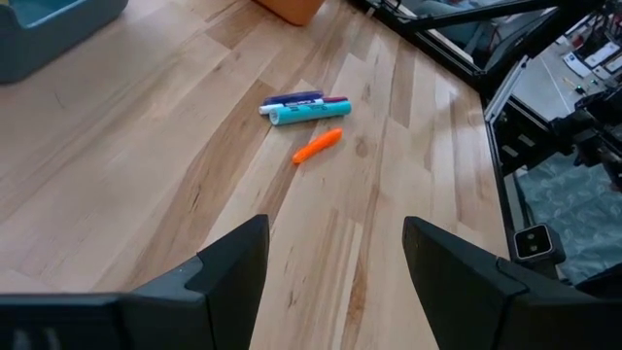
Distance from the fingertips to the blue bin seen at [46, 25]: 26.7 centimetres.
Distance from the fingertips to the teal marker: 25.9 centimetres.
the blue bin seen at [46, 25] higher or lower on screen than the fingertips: Higher.
